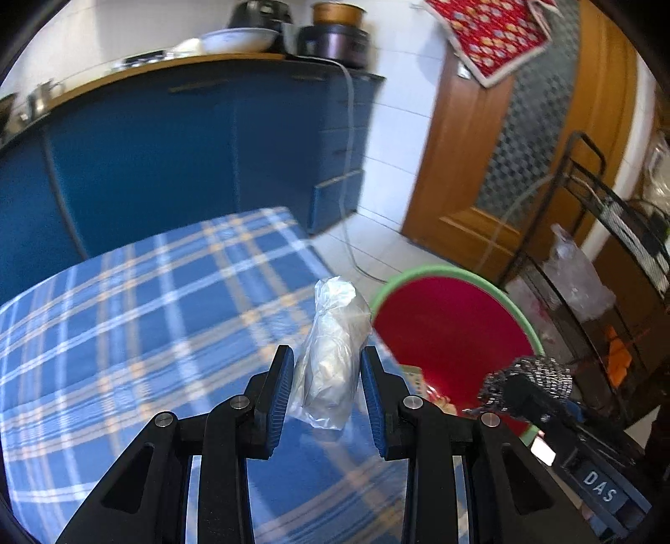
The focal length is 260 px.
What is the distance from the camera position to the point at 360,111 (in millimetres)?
946

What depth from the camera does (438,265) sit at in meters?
0.32

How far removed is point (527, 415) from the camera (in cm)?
9.7

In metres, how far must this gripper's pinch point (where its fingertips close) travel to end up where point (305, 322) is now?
0.09

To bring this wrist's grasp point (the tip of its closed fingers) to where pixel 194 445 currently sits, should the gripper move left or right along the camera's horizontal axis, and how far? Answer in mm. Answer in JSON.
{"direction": "left", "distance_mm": 42}

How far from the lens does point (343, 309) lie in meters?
0.12

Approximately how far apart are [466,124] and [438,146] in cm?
16.2

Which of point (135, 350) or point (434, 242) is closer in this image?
point (135, 350)

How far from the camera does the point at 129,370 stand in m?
0.16

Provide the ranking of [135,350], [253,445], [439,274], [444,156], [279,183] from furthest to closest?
1. [444,156]
2. [279,183]
3. [439,274]
4. [135,350]
5. [253,445]

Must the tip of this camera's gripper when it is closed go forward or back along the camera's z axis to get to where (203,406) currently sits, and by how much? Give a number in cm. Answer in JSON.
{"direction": "forward", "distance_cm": 2.7}

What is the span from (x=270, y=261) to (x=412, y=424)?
0.750ft

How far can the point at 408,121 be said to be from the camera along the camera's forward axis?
0.96 metres

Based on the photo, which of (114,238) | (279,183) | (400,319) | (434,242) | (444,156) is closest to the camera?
(400,319)

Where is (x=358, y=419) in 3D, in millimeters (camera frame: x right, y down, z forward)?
(20, 94, 164)

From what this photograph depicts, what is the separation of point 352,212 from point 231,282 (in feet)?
4.05

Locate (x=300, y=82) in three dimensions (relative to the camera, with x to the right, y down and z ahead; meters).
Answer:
(-0.090, -0.632, 0.616)

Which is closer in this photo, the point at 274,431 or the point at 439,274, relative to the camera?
the point at 274,431

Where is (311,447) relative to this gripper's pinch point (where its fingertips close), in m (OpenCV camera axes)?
(-0.012, 0.073, 0.018)

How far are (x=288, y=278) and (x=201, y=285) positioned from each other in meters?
0.09

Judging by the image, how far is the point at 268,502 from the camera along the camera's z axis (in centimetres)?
11.7

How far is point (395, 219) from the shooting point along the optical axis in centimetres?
132.4

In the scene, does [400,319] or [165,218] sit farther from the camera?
[165,218]

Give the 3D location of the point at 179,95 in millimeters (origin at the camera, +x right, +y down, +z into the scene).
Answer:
(-328, -418, 378)

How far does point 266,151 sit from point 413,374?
0.72 metres

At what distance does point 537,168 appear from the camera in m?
0.71

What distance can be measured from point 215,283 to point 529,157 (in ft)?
3.75
